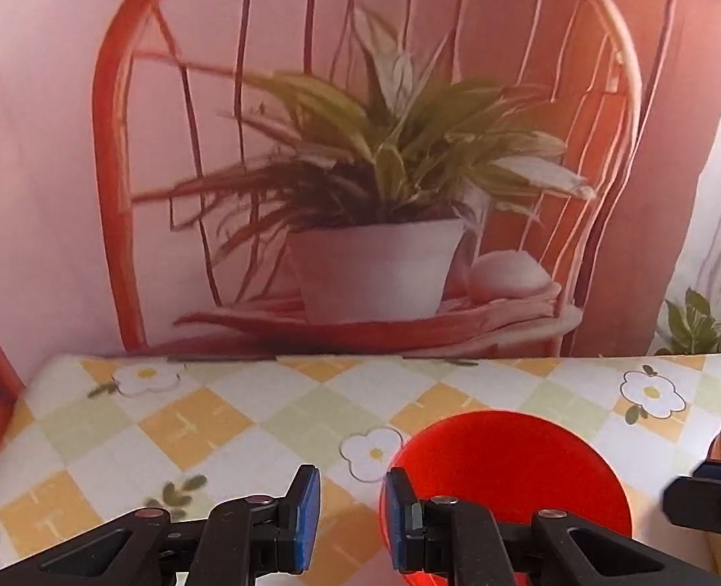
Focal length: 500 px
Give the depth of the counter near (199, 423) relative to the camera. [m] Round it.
Around 0.30 metres.
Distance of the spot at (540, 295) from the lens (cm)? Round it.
Around 46 centimetres.
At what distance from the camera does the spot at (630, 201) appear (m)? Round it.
Around 0.41 metres.
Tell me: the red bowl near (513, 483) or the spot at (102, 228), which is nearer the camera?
The red bowl near (513, 483).
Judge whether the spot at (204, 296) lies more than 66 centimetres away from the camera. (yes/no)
No.
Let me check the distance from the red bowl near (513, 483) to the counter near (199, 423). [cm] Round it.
Around 19 centimetres.
